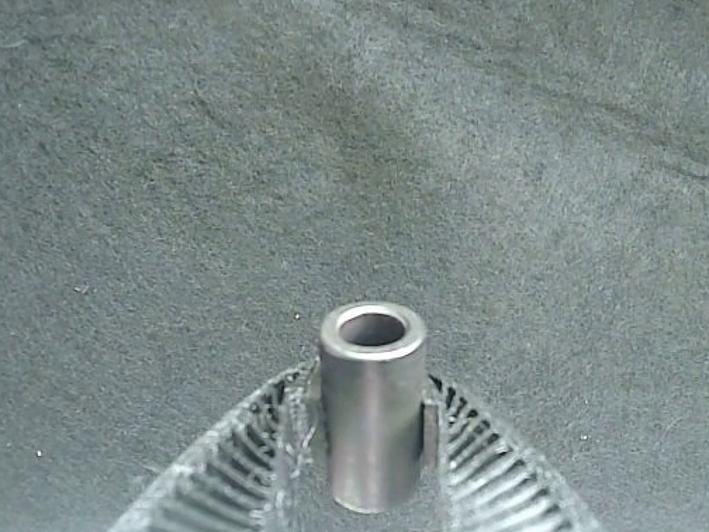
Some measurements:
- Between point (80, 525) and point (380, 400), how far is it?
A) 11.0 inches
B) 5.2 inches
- B) 5.2 inches
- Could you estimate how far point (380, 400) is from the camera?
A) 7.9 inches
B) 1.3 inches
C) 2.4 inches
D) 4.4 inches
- D) 4.4 inches
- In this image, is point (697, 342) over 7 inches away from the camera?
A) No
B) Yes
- B) Yes
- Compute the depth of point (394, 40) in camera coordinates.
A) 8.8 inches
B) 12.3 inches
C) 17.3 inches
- A) 8.8 inches
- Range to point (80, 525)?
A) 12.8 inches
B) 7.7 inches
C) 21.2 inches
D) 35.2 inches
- B) 7.7 inches
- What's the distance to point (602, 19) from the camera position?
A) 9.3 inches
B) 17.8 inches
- A) 9.3 inches
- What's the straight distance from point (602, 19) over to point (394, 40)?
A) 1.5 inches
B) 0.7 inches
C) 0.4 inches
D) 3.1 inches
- D) 3.1 inches
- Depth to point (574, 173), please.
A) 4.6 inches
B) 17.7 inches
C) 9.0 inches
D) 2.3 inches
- C) 9.0 inches
